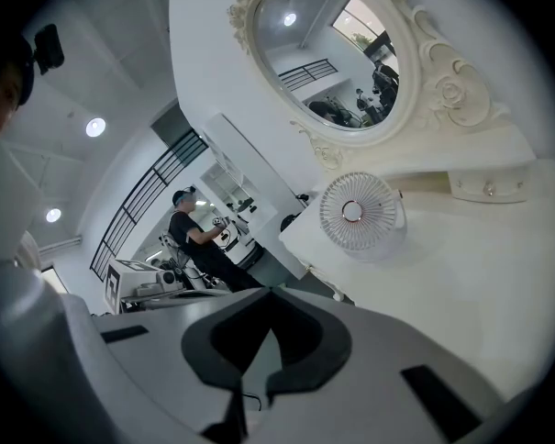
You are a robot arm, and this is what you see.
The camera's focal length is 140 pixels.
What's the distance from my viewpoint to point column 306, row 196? 40.3 in
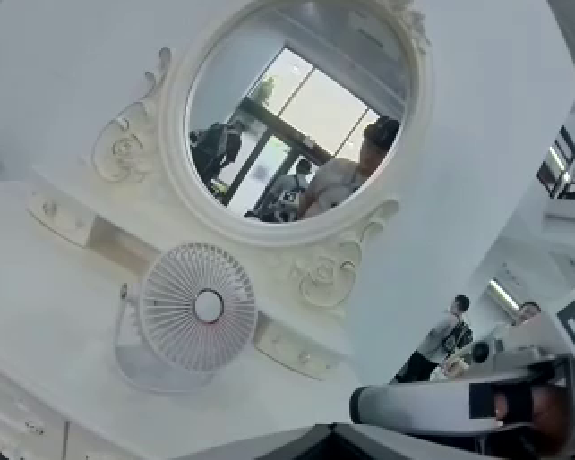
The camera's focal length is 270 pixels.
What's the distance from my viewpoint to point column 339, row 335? 22.3 in
